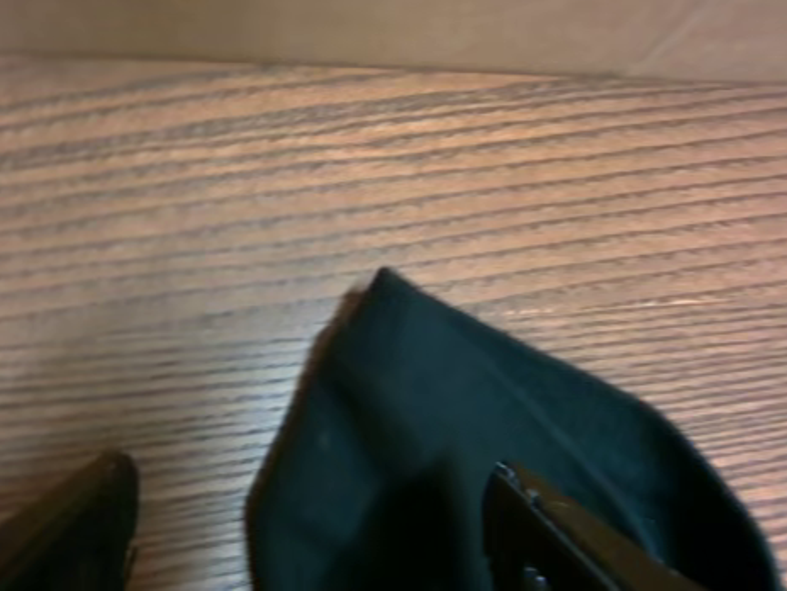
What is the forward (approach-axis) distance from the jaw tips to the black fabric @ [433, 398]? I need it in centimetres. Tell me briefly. About 4.2 cm.
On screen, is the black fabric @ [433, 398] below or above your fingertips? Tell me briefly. The black fabric @ [433, 398] appears above the fingertips in the camera image.
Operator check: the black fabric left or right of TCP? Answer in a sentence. I'm going with right.
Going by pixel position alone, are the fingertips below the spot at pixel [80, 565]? No.
